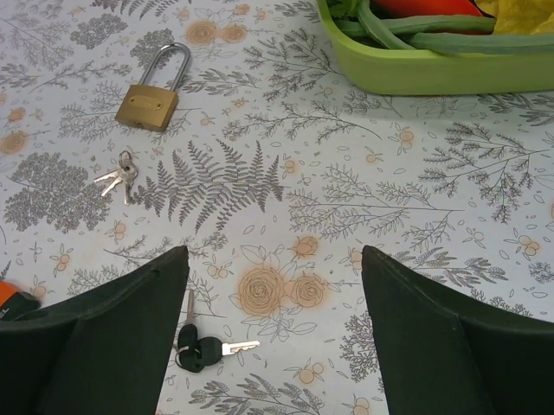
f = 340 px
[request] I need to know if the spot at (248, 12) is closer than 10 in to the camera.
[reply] no
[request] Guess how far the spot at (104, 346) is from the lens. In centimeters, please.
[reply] 7.8
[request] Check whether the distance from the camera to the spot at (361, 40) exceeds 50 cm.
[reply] no
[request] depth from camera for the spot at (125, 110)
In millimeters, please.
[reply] 363
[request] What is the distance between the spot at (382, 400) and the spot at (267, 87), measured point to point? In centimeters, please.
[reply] 31.4
